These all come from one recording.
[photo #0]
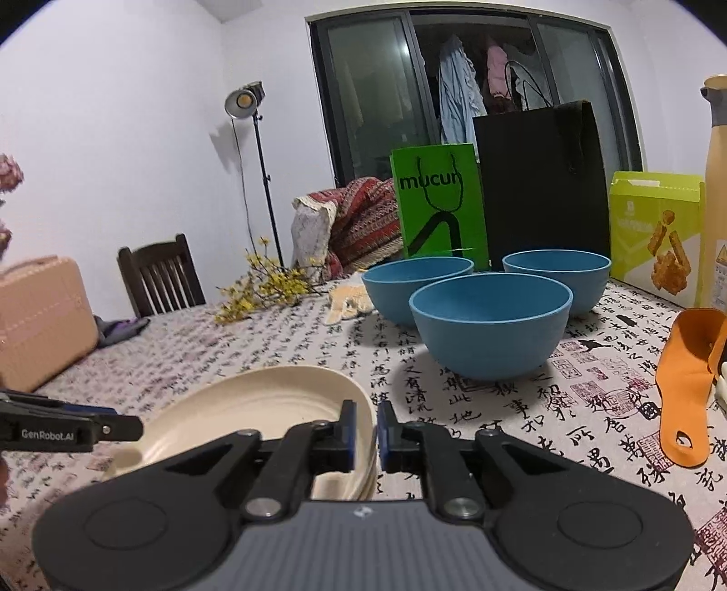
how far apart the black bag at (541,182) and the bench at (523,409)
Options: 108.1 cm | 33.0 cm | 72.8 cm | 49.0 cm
49.0 cm
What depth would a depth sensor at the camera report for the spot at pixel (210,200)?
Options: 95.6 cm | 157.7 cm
157.7 cm
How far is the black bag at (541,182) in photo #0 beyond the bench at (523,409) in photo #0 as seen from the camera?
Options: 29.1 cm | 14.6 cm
29.1 cm
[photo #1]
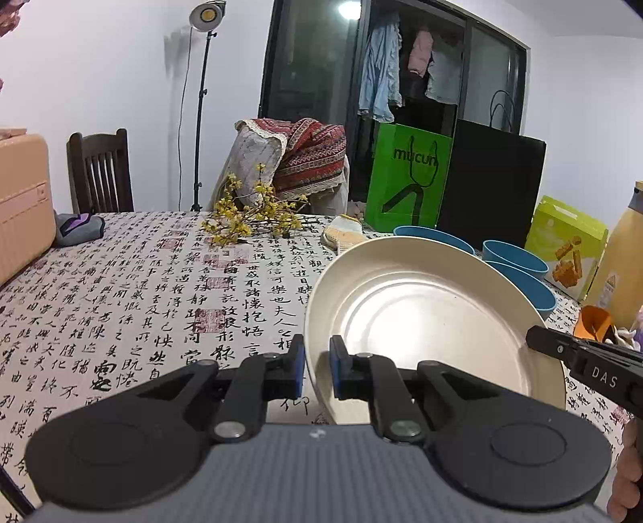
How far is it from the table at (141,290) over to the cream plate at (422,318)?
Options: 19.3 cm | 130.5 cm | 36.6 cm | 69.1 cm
36.6 cm
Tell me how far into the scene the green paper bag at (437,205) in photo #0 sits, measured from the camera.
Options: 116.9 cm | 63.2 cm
63.2 cm
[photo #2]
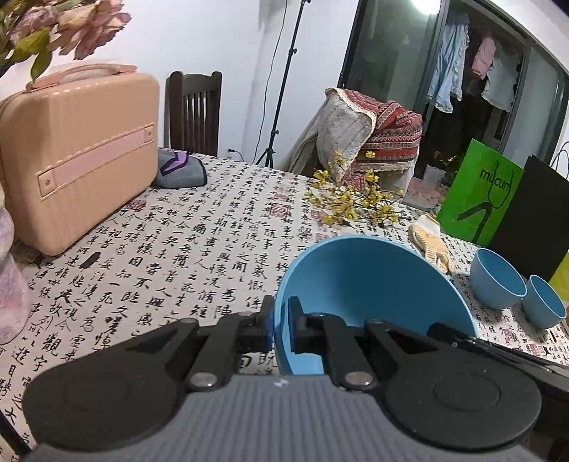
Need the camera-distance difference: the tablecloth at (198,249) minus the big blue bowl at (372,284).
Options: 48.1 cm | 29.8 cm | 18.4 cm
18.4 cm
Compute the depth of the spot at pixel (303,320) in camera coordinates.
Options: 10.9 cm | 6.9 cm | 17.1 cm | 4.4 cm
10.9 cm
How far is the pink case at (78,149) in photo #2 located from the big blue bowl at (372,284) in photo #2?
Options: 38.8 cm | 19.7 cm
38.8 cm
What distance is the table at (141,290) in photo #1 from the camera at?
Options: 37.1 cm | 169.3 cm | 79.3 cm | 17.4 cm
37.1 cm
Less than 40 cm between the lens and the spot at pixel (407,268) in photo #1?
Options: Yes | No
Yes
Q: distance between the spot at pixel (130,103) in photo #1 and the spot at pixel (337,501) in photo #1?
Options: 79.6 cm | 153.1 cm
153.1 cm
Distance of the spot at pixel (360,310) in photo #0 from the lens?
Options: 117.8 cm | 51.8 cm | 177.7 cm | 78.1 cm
51.8 cm
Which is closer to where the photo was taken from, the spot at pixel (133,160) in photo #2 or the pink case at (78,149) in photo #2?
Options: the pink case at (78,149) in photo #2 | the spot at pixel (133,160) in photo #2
the pink case at (78,149) in photo #2
